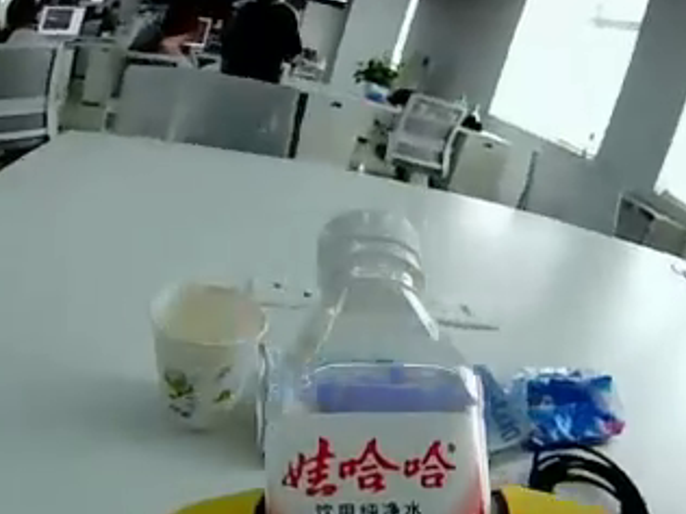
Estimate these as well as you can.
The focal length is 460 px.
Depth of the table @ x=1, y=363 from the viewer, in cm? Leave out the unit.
27.5

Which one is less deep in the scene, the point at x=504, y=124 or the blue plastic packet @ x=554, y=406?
blue plastic packet @ x=554, y=406

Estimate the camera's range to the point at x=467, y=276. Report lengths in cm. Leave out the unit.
64.3

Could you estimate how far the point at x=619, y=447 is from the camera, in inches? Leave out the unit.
14.0

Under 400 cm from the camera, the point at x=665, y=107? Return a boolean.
true

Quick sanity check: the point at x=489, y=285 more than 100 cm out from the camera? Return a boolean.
false

